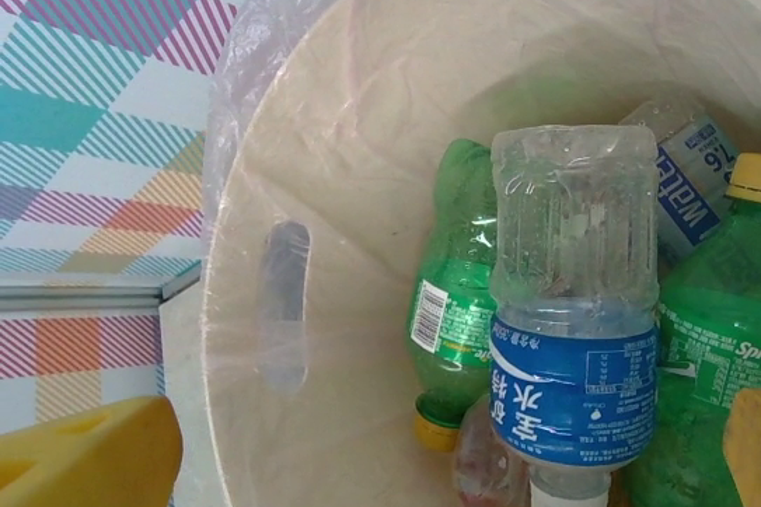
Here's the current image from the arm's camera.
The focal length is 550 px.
Quick one, camera's view: which side of the blue-labelled bottle located at x=575, y=276 is closer to the gripper, left or right?
left
To open up the sideways distance to the blue-labelled bottle located at x=575, y=276, should the arm shift right or left as seen by the wrist camera?
left
